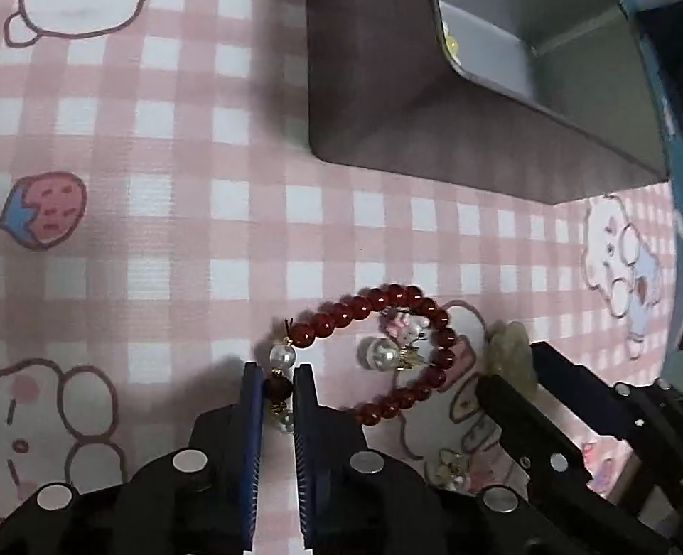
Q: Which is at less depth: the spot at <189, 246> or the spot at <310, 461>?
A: spot at <310, 461>
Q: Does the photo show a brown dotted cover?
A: no
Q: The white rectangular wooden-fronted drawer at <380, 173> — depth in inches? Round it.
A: not found
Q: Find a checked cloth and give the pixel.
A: <147, 207>
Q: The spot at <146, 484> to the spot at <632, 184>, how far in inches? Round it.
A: 8
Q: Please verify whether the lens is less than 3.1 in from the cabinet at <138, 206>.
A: not in this picture
